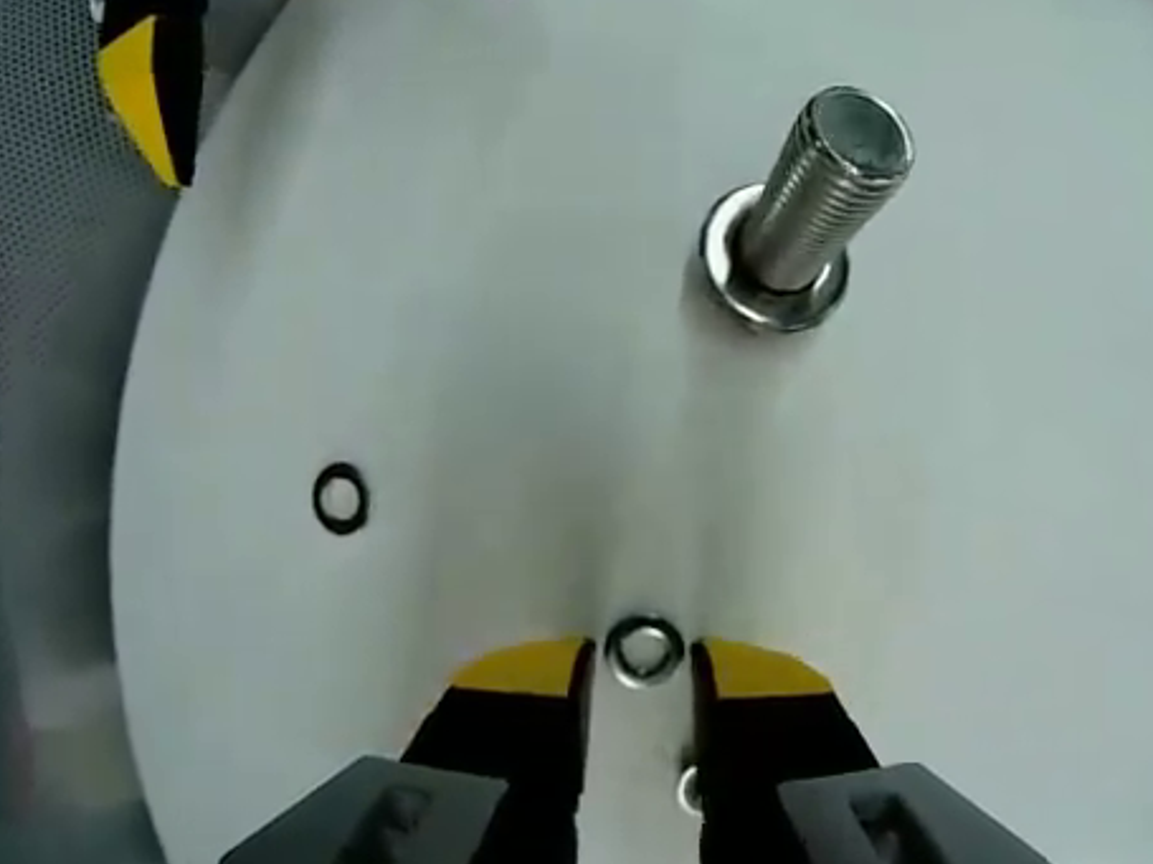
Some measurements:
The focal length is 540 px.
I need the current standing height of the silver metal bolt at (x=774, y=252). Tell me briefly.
In this pose, the height of the silver metal bolt at (x=774, y=252) is 2.7 inches.
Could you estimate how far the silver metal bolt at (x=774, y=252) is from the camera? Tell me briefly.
In camera coordinates, the silver metal bolt at (x=774, y=252) has a depth of 4.0 inches.
